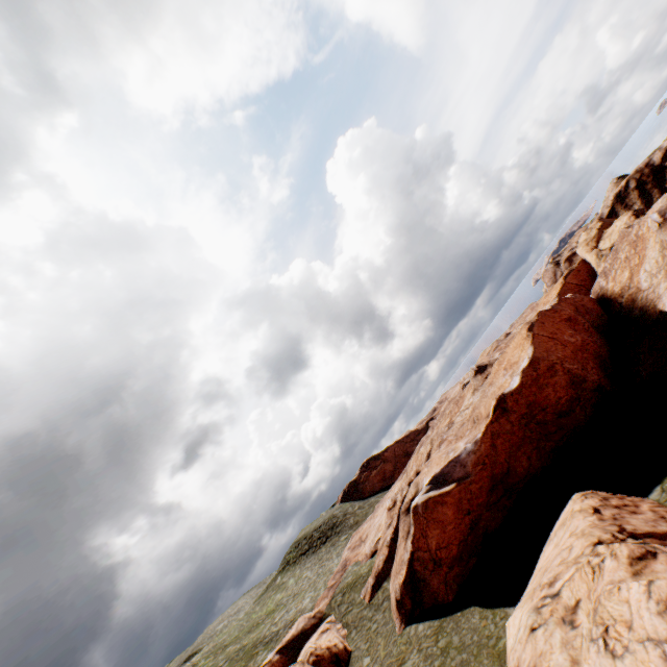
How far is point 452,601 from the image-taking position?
71.2 ft

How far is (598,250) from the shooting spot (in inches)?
2002

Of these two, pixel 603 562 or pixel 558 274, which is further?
pixel 558 274

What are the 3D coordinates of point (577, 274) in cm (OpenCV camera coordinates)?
(4012, -967, 5475)

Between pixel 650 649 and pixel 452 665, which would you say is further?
pixel 452 665

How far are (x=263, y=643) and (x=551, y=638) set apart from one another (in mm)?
37714

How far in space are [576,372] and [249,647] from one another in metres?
45.5

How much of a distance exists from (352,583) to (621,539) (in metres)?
27.4

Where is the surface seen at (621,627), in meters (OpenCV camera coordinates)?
(8.12, 8.30, 9.40)

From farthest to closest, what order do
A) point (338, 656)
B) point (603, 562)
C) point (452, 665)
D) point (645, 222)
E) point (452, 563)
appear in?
point (645, 222), point (338, 656), point (452, 563), point (452, 665), point (603, 562)

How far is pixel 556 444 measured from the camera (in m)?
27.8

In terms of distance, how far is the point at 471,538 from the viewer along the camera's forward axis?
23.9 meters

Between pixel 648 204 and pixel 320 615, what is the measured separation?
76.0m

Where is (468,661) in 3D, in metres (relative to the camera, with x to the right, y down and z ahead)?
(6.89, 16.72, 17.02)

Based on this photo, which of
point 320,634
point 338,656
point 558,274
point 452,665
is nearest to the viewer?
point 452,665

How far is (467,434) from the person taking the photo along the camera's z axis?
107 feet

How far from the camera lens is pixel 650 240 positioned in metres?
35.1

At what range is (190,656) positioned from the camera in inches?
2608

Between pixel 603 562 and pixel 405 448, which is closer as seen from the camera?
pixel 603 562

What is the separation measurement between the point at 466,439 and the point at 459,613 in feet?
38.1

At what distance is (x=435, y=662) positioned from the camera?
18516 mm

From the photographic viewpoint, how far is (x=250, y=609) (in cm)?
5419

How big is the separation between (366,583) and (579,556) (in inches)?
928
